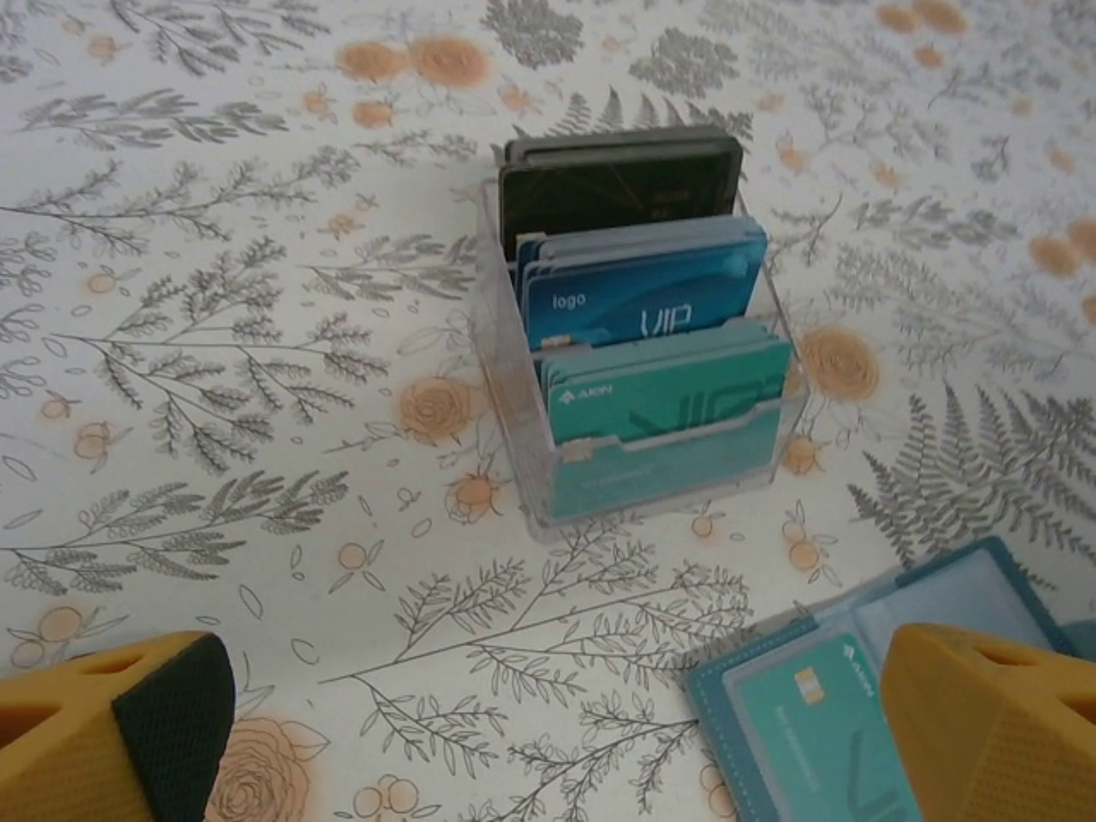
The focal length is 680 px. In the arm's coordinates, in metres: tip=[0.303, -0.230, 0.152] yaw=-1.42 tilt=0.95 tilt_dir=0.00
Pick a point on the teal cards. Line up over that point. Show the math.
Teal cards: at (668, 386)
Going straight down, the gripper lands at: (469, 725)
Error right in the image ≈ 0.060 m
Error up in the image ≈ 0.105 m
Image right, in the arm's axes = (cos(yaw), sin(yaw)) = (cos(-1.42), sin(-1.42)) = (0.150, -0.989)
Image up, in the arm's axes = (-sin(yaw), cos(yaw)) = (0.989, 0.150)
Move = error right × image right + error up × image up = 0.060 × (0.150, -0.989) + 0.105 × (0.989, 0.150) = (0.113, -0.044) m
Target = tip + move = (0.303, -0.230) + (0.113, -0.044) = (0.416, -0.274) m
Distance to move = √(0.113² + (-0.044)²) = 0.121 m
Already lined up (within 0.02 m)? 0.121 ≥ 0.02, so no
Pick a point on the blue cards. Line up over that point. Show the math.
Blue cards: at (651, 291)
Going straight down, the gripper lands at: (469, 725)
Error right in the image ≈ 0.053 m
Error up in the image ≈ 0.138 m
Image right, in the arm's axes = (cos(yaw), sin(yaw)) = (cos(-1.42), sin(-1.42)) = (0.150, -0.989)
Image up, in the arm's axes = (-sin(yaw), cos(yaw)) = (0.989, 0.150)
Move = error right × image right + error up × image up = 0.053 × (0.150, -0.989) + 0.138 × (0.989, 0.150) = (0.144, -0.032) m
Target = tip + move = (0.303, -0.230) + (0.144, -0.032) = (0.447, -0.262) m
Distance to move = √(0.144² + (-0.032)²) = 0.148 m
Already lined up (within 0.02 m)? 0.148 ≥ 0.02, so no
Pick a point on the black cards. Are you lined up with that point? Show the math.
Black cards: at (625, 180)
Going straight down, the gripper lands at: (469, 725)
Error right in the image ≈ 0.041 m
Error up in the image ≈ 0.172 m
Image right, in the arm's axes = (cos(yaw), sin(yaw)) = (cos(-1.42), sin(-1.42)) = (0.150, -0.989)
Image up, in the arm's axes = (-sin(yaw), cos(yaw)) = (0.989, 0.150)
Move = error right × image right + error up × image up = 0.041 × (0.150, -0.989) + 0.172 × (0.989, 0.150) = (0.176, -0.015) m
Target = tip + move = (0.303, -0.230) + (0.176, -0.015) = (0.479, -0.245) m
Distance to move = √(0.176² + (-0.015)²) = 0.177 m
Lined up (within 0.02 m)? 0.177 ≥ 0.02, so no
